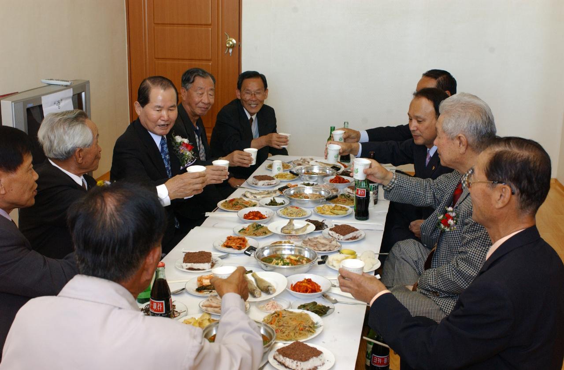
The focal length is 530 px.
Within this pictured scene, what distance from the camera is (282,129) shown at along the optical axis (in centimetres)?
693

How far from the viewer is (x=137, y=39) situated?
6.85m

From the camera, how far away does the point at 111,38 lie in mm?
6359

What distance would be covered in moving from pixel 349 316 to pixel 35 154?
2.19m

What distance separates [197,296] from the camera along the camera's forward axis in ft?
6.61

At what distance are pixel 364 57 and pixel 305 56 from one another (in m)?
0.74

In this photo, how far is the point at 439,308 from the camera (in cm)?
220

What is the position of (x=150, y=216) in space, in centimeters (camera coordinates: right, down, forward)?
(-32, 8, 130)

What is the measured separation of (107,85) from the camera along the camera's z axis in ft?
20.7

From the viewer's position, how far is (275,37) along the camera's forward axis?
21.8 feet

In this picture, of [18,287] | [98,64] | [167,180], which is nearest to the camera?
[18,287]

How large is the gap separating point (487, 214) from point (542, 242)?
19cm

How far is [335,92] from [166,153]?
3.69 metres

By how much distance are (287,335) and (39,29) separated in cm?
428

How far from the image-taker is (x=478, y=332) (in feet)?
5.05

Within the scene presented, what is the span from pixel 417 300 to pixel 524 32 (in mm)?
5015

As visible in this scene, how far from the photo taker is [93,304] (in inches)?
46.6

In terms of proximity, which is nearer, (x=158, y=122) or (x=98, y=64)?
(x=158, y=122)

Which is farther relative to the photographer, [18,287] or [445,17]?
[445,17]

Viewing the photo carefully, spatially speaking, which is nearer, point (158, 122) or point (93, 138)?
point (93, 138)

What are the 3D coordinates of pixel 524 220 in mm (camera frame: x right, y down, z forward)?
(758, 111, 1656)

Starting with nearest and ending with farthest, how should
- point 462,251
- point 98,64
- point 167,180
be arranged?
point 462,251 < point 167,180 < point 98,64

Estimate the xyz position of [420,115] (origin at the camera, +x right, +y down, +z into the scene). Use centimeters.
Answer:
(89, -45, 340)
